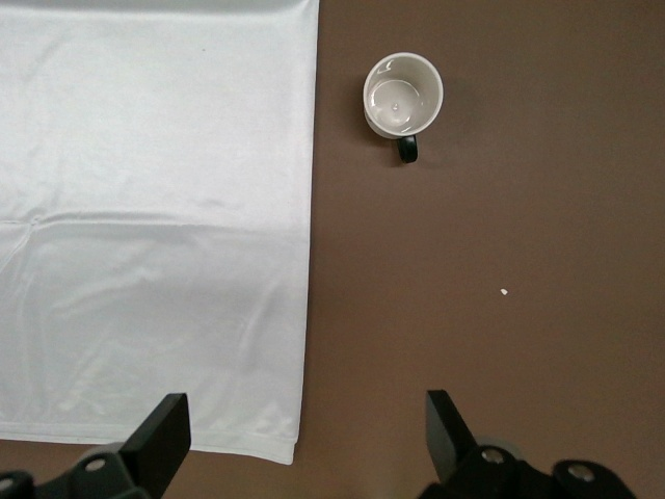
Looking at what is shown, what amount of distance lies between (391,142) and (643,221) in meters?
0.379

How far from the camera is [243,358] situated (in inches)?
24.79

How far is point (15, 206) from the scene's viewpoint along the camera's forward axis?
60.4 centimetres

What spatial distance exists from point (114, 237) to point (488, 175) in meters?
0.561

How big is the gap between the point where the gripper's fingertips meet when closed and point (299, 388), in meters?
0.497

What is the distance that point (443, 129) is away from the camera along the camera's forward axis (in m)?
0.564

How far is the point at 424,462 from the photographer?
651 mm

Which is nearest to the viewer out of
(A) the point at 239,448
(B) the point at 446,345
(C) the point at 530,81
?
(C) the point at 530,81

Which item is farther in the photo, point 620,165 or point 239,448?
point 239,448

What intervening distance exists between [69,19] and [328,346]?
1.963 feet

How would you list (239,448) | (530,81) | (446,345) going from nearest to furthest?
1. (530,81)
2. (446,345)
3. (239,448)

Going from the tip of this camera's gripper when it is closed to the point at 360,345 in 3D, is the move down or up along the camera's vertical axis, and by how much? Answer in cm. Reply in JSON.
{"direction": "down", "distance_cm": 8.6}

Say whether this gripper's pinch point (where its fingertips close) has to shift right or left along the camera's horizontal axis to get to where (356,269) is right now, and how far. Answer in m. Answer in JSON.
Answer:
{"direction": "right", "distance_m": 0.044}

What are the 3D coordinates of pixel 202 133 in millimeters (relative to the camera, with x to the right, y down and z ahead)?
(-191, -169, 576)

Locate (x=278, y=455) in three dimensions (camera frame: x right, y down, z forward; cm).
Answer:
(-9.2, 33.5, 65.5)

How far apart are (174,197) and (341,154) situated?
0.835 feet

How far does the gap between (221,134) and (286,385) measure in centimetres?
39.3

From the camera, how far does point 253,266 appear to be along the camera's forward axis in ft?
1.986

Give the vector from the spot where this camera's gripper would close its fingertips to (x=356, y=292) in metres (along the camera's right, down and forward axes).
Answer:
(0.044, 0.003, 0.444)

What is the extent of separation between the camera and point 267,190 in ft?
1.923

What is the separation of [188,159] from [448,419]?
554 mm

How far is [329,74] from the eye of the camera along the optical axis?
0.558 m

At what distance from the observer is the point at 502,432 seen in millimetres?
636

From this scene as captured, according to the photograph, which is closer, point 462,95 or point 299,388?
point 462,95

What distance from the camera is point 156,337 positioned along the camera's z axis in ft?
2.071

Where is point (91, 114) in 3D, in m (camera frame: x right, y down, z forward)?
(-0.352, -0.198, 0.577)

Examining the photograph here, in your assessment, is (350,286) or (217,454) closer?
(350,286)
